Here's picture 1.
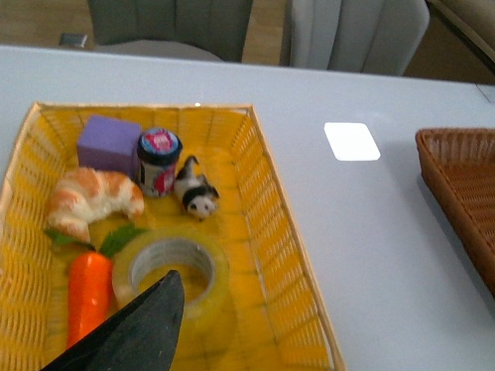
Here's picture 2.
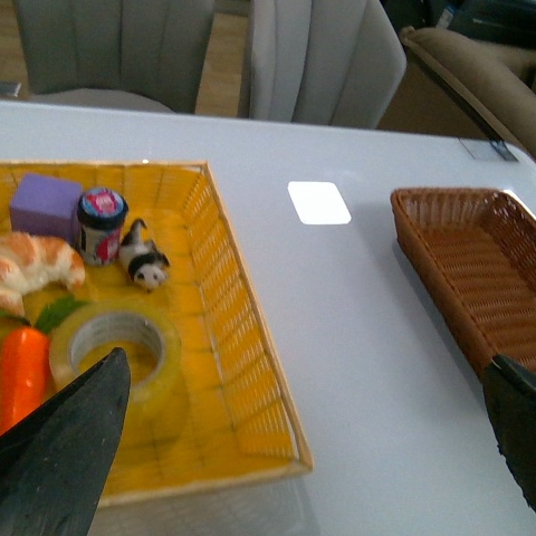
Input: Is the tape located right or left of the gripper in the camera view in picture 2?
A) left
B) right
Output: A
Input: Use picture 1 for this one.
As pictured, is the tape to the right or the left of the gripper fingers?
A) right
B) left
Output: B
